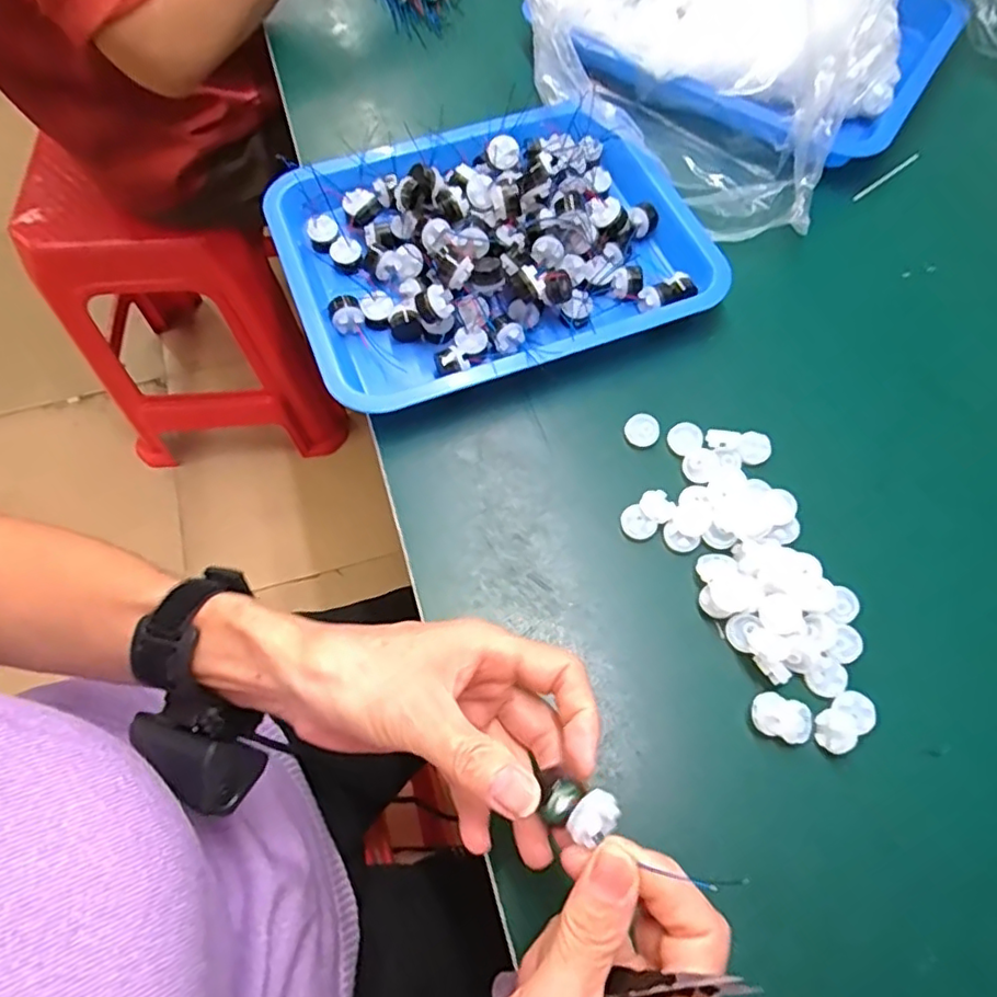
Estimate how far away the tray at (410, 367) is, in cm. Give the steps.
Edge pixels: (298, 312), (676, 190)
Real size ~ 27.6 cm
Size in the image = sqrt((676 - 298)**2 + (312 - 190)**2) = 397 px
Focal length ~ 650 px
Depth = focal length * real size / size in the image = 650 * 27.6 / 397 = 45.2 cm
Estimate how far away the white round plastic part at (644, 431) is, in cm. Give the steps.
Edge pixels: (623, 430), (660, 430)
Real size ~ 2.4 cm
Size in the image = 660 - 623 = 37 px
Depth = focal length * real size / size in the image = 650 * 2.4 / 37 = 42.2 cm
